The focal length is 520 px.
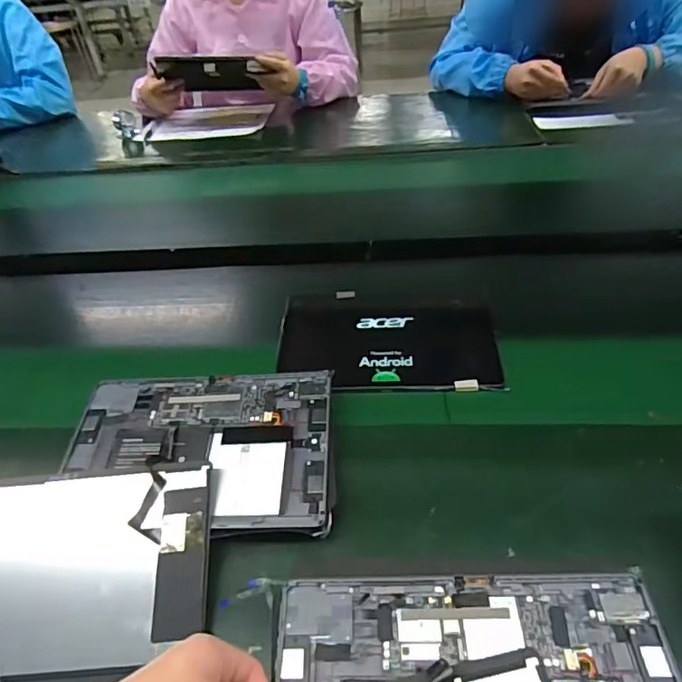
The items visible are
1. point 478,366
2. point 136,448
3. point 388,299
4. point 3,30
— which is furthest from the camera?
point 3,30

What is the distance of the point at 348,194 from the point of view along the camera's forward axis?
141.5 cm

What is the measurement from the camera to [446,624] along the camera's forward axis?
1.173ft

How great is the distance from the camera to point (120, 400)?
53.7cm

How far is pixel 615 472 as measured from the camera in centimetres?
47.5

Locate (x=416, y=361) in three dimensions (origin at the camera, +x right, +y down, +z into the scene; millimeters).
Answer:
(86, 23, 586)

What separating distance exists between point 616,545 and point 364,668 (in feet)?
0.782

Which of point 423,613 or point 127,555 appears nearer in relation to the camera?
point 423,613

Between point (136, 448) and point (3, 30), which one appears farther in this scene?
point (3, 30)

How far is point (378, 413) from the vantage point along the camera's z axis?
530 millimetres

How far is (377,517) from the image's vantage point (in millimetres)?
449

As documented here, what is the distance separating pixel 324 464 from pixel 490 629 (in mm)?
187

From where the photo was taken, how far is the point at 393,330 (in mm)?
628

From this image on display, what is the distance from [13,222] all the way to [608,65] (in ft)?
4.324

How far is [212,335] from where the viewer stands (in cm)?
67.4

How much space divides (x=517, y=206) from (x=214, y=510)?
1.333 meters

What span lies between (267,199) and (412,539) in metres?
1.133

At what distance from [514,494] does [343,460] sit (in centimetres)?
15.8

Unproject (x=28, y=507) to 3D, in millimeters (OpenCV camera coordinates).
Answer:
(-272, 145, 449)

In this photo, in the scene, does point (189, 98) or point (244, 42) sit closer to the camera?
point (244, 42)

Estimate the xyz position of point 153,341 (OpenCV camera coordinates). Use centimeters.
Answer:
(-23.6, 0.1, 65.0)

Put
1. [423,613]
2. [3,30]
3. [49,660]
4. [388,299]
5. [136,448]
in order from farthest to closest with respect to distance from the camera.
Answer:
1. [3,30]
2. [388,299]
3. [136,448]
4. [49,660]
5. [423,613]

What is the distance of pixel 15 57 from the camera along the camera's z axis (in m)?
1.256
